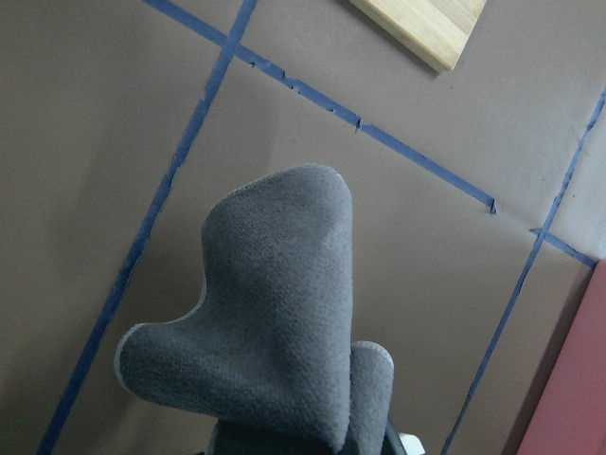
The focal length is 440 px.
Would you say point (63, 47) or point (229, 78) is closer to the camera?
point (63, 47)

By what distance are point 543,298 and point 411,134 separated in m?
0.27

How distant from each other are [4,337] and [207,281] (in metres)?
0.19

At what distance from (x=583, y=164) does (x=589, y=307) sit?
0.561ft

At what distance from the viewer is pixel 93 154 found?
0.31 meters

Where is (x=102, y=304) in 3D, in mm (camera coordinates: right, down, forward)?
(-152, 56, 333)

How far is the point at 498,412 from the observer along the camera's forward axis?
1.705 ft

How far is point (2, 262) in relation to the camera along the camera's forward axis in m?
0.30

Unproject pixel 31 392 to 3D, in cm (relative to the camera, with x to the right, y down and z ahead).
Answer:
(-20.1, 12.0, 32.4)

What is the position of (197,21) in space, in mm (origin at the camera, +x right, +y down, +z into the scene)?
(-78, -154, 325)

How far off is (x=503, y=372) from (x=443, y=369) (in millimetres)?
90

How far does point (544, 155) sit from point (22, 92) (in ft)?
1.60

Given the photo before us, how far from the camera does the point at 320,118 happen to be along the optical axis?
14.72 inches

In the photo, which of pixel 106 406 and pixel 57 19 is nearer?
pixel 57 19

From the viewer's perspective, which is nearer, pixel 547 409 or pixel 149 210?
pixel 149 210

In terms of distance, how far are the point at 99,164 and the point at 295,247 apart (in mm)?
191

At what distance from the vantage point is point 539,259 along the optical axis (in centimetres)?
50.3

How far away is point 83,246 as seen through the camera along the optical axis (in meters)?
0.32

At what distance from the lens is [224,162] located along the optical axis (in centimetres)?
35.0

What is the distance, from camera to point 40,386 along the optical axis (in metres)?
0.33

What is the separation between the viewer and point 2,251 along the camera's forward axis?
30.2 centimetres

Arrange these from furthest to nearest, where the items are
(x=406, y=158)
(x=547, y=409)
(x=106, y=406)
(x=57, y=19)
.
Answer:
1. (x=547, y=409)
2. (x=406, y=158)
3. (x=106, y=406)
4. (x=57, y=19)

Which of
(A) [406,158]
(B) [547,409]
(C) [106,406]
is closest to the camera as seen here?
(C) [106,406]
